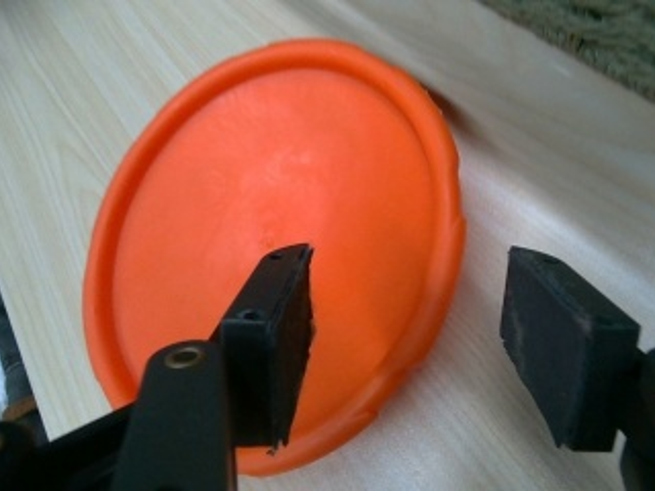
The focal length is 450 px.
Measured from the camera, pixel (x=91, y=197) is twenty-three centimetres away.
The distance from the camera to pixel (x=62, y=209) comes out to twenty-four centimetres.
Looking through the camera, pixel (x=547, y=365) is about eight centimetres away.
When pixel (x=545, y=318) and pixel (x=428, y=213) are compared by camera distance, the farther is pixel (x=428, y=213).
From where the picture was taken, pixel (x=572, y=164) is about thirteen centimetres away.
distance from pixel (x=62, y=209) to pixel (x=293, y=113) is roughly fifteen centimetres
